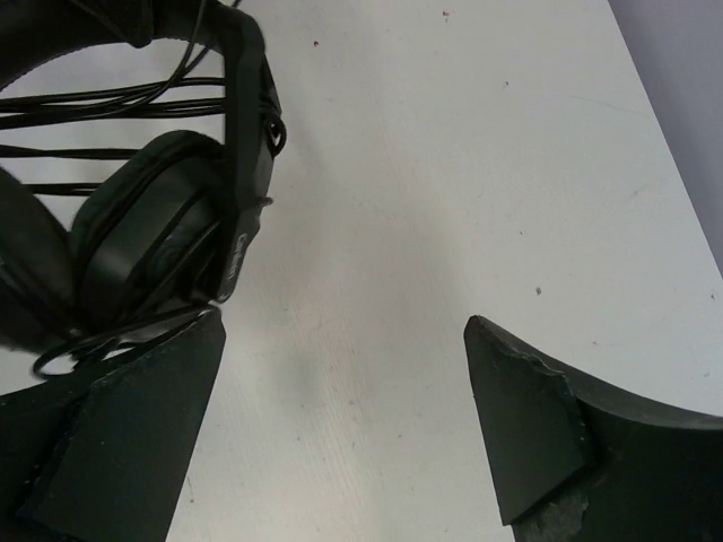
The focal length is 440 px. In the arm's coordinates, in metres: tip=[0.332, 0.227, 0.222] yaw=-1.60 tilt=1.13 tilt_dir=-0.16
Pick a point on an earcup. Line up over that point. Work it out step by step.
Earcup: pixel (147, 243)
Where the gripper would land: (284, 356)
Error right in the image: about -0.069 m
Error up in the image: about 0.030 m
Image right, in the arm's axes = (cos(yaw), sin(yaw)) = (cos(-1.60), sin(-1.60)) = (-0.029, -1.000)
Image up, in the arm's axes = (-sin(yaw), cos(yaw)) = (1.000, -0.029)
Move = error right * image right + error up * image up = -0.069 * (-0.029, -1.000) + 0.030 * (1.000, -0.029) = (0.032, 0.068) m
Goal = tip + move = (0.332, 0.227) + (0.032, 0.068) = (0.364, 0.295) m
Length of the move = sqrt(0.032^2 + 0.068^2) = 0.075 m
Lined up already (within 0.02 m)? 0.075 >= 0.02, so no
